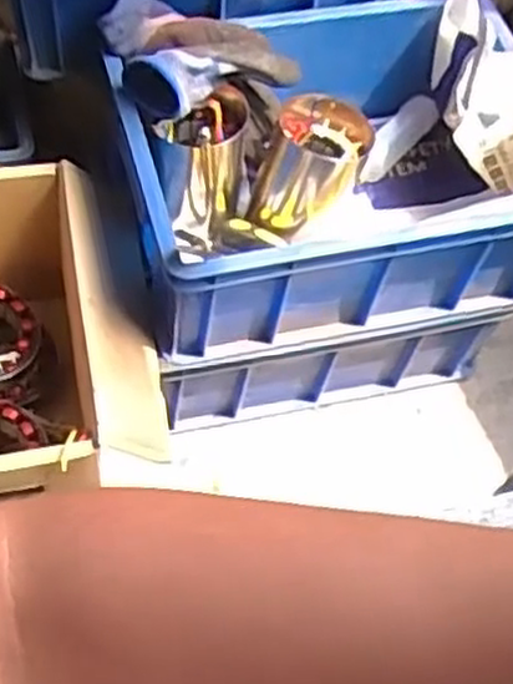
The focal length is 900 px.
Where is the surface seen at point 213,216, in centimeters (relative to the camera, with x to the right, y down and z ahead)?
(-4.4, -12.3, 90.2)

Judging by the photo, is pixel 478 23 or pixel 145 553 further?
pixel 478 23

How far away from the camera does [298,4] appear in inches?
36.05

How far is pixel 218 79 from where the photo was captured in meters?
0.82

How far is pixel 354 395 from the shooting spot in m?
1.00

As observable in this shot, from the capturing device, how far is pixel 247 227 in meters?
0.89

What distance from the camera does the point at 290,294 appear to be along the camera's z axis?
2.673 feet

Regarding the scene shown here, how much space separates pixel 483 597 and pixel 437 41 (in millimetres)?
825

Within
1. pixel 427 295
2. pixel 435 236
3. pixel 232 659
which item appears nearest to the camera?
pixel 232 659

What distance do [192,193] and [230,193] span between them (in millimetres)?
51

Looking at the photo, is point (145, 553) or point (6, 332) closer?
point (145, 553)

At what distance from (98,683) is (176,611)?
0.03 meters

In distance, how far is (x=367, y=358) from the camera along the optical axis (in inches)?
37.23

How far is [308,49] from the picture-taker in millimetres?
935

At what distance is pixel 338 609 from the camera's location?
0.829 feet

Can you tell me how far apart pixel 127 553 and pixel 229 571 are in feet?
0.11

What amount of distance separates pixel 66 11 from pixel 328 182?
283 mm

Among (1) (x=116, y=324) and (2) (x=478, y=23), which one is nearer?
(1) (x=116, y=324)

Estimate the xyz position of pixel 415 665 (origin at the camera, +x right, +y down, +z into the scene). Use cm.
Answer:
(4.3, 8.9, 24.8)

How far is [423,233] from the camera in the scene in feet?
2.56

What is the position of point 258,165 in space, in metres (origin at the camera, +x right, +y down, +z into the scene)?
(0.000, -0.177, 0.927)

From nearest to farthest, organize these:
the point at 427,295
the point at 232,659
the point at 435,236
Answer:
1. the point at 232,659
2. the point at 435,236
3. the point at 427,295

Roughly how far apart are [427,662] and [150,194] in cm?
58.9
